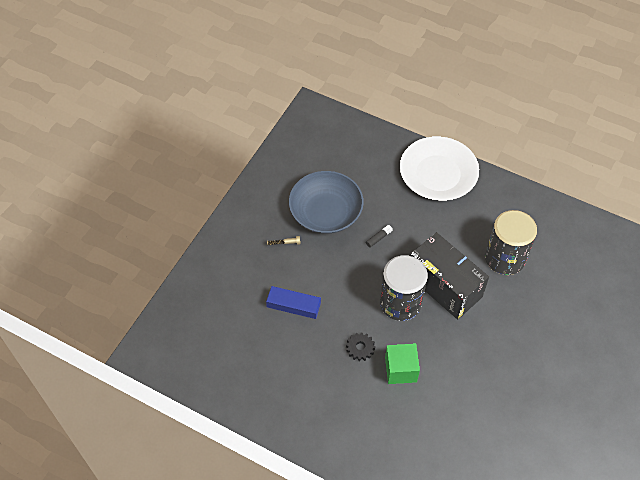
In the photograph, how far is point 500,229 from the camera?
5.150 feet

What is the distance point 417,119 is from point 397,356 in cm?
162.1

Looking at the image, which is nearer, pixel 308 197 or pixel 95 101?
pixel 308 197

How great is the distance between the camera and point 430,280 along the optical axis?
5.205ft

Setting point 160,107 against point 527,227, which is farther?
point 160,107

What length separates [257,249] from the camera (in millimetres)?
1675

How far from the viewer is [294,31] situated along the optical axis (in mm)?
3214

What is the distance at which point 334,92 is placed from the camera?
3065 millimetres

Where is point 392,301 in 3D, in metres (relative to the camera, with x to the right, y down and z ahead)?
(0.124, 0.105, 1.545)

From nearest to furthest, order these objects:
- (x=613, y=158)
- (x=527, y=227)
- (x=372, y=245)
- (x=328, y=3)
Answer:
(x=527, y=227), (x=372, y=245), (x=613, y=158), (x=328, y=3)

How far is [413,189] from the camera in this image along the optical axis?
1.72 meters

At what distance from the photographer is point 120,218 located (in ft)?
9.17

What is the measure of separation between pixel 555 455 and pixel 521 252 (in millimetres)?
347

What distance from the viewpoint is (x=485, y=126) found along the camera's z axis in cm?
299.0

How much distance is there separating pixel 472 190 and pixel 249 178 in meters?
0.43

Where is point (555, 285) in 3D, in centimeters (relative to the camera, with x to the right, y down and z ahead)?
(42.6, 8.2, 163.7)

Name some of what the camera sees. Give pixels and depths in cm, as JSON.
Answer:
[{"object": "bowl", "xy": [326, 202], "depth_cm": 172.6}, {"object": "gear", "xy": [358, 352], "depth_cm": 155.6}]

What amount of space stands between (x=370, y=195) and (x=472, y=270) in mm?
279
